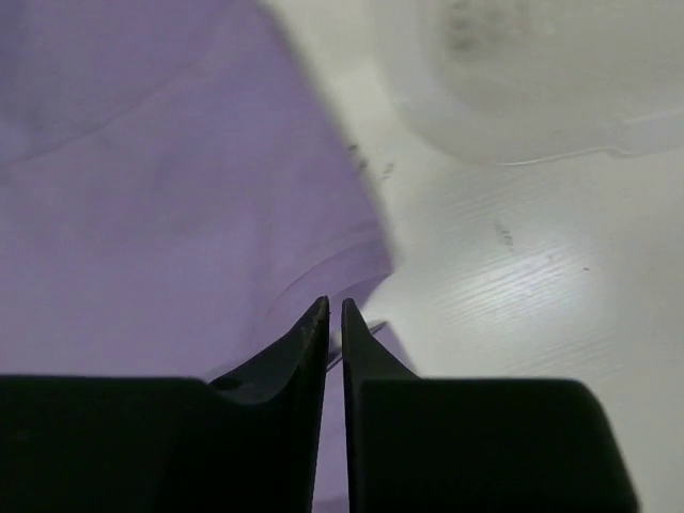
Say which is more distant from the camera: the point at (664,47) or the point at (642,409).
[a] the point at (664,47)
[b] the point at (642,409)
Answer: b
Say which is more distant from the camera: the point at (321,498) or the point at (491,238).
[a] the point at (491,238)
[b] the point at (321,498)
Answer: a
Say which is more distant from the camera: the point at (261,55) or the point at (63,361).
[a] the point at (63,361)
[b] the point at (261,55)
Answer: a
Say how far the point at (321,498) is from the point at (263,32).
[a] 204 mm
[b] 460 mm
[c] 306 mm
Answer: a
Can you measure the point at (63,361) to the point at (642,409)?
[a] 768 mm
[b] 370 mm
[c] 533 mm
[d] 1106 mm
Answer: b
Camera distance of the point at (263,32)?
[a] 857 mm
[b] 422 mm
[c] 207 mm
Answer: c
